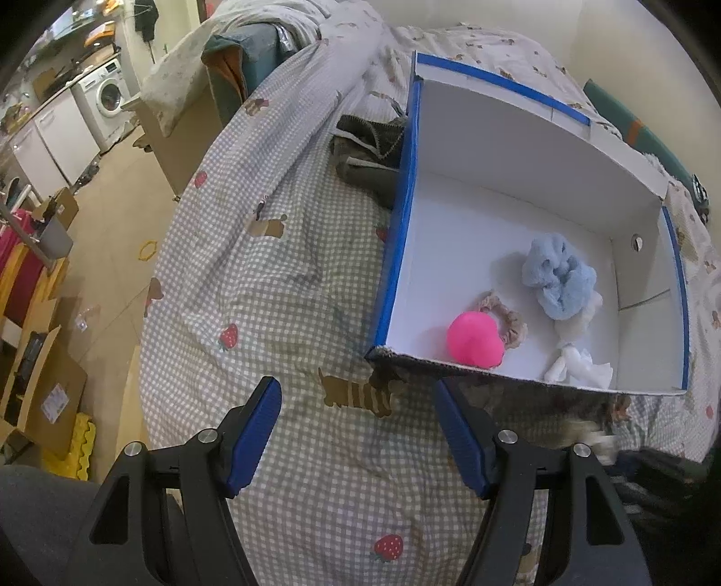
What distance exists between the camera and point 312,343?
23.0 centimetres

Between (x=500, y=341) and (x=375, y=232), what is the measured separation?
0.562 feet

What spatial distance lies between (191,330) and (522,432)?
32.9 centimetres

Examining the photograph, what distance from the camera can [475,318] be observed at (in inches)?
8.20

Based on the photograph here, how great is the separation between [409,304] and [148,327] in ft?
0.918

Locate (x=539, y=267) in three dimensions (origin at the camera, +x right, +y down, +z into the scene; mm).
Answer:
(172, -37, 220)

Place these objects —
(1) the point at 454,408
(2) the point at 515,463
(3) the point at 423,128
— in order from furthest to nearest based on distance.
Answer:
(3) the point at 423,128, (1) the point at 454,408, (2) the point at 515,463

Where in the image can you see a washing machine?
(106, 97)

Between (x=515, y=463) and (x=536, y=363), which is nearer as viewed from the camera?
(x=515, y=463)

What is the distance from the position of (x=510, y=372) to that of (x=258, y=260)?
0.892ft

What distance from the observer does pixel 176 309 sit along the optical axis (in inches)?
9.86

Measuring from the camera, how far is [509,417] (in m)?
0.212

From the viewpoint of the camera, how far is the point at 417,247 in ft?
0.874

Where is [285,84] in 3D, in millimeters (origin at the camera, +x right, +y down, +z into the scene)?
(-115, -358, 332)

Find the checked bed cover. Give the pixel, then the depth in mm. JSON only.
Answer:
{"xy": [280, 280], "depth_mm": 257}

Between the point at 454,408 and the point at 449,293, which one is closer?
the point at 454,408

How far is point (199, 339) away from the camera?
0.230 meters

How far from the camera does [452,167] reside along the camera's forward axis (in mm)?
270

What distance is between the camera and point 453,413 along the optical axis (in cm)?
9.1
